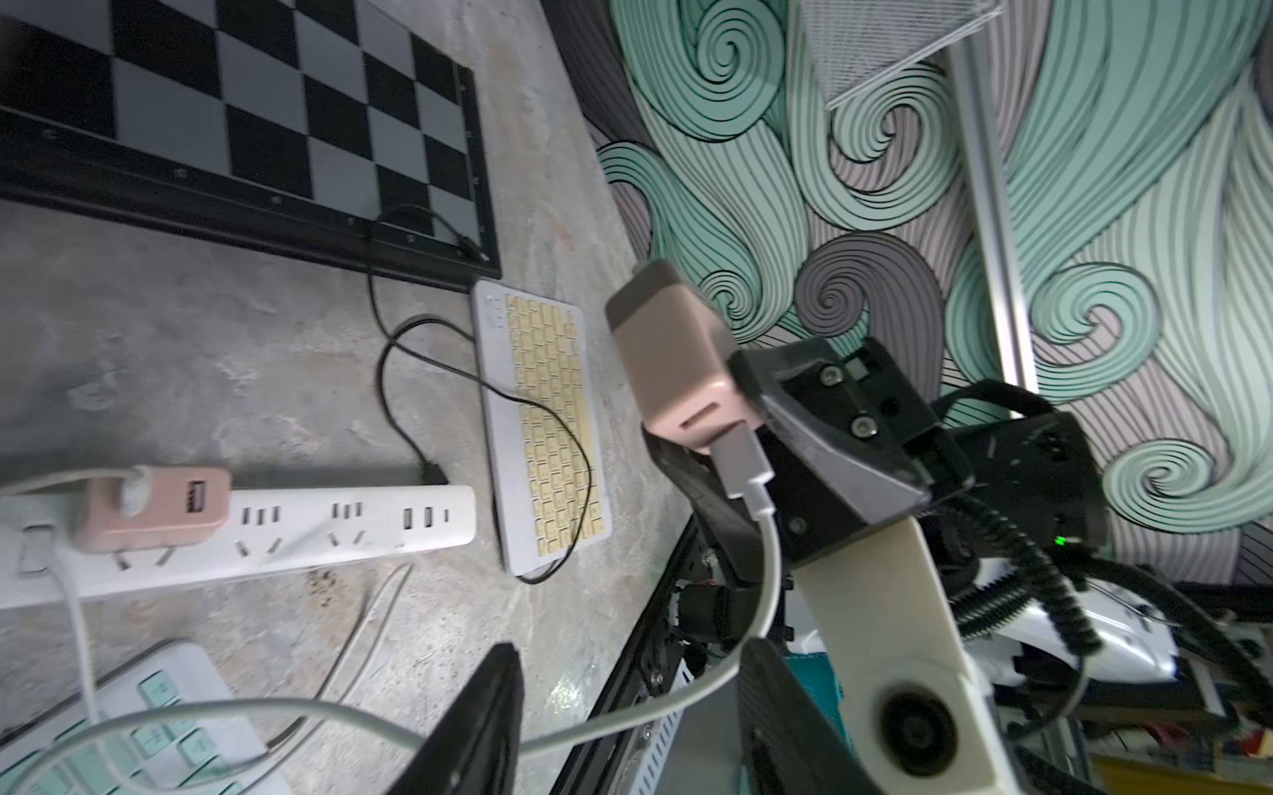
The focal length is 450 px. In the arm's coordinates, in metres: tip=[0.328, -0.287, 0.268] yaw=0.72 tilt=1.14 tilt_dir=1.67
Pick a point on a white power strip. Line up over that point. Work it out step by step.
White power strip: at (289, 528)
Going straight down, the gripper lands at: (256, 613)
Error right in the image ≈ -0.002 m
Error up in the image ≈ 0.042 m
Image right, in the arm's axes = (cos(yaw), sin(yaw)) = (cos(0.72), sin(0.72)) = (0.752, 0.659)
Image up, in the arm's axes = (-sin(yaw), cos(yaw)) = (-0.659, 0.752)
Move = error right × image right + error up × image up = -0.002 × (0.752, 0.659) + 0.042 × (-0.659, 0.752) = (-0.029, 0.030) m
Goal = tip + move = (0.328, -0.287) + (-0.029, 0.030) = (0.299, -0.257) m
Length of the move = √((-0.029)² + 0.030²) = 0.042 m
Lined up to begin with (within 0.02 m)? 0.042 ≥ 0.02, so no
